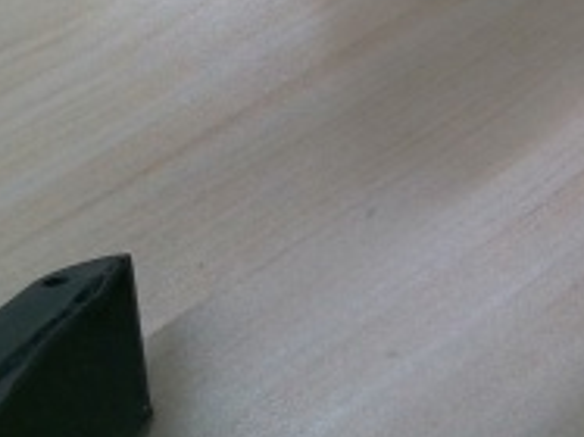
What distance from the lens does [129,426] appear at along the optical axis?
8.7 cm

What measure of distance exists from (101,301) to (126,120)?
0.060 metres

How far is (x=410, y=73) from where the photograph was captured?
5.12 inches

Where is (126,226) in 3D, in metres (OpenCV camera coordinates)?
(-0.027, 0.001, 0.119)

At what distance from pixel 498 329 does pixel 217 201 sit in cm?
5.2

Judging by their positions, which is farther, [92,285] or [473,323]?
[473,323]

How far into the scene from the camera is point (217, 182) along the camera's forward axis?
0.121m

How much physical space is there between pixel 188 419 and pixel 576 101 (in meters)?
0.088

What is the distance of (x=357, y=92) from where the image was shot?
5.07 inches

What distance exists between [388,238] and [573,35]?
60mm

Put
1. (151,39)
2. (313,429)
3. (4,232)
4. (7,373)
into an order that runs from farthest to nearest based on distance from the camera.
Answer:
(151,39) → (4,232) → (313,429) → (7,373)

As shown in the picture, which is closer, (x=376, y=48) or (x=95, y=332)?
(x=95, y=332)

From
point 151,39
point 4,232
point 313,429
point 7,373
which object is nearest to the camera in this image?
point 7,373

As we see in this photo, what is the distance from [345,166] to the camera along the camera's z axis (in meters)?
0.120

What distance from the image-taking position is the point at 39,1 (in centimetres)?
14.9

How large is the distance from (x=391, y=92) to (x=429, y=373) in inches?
2.17

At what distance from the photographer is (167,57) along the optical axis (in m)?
0.138

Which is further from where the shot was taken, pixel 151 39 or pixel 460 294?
pixel 151 39

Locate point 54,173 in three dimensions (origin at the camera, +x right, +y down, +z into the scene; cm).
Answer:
(-4.1, -0.8, 12.6)

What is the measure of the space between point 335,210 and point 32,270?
5.0 centimetres

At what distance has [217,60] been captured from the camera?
136 millimetres

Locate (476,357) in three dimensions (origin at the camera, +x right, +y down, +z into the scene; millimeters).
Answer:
(28, 21, 100)

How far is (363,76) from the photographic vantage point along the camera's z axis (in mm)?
131
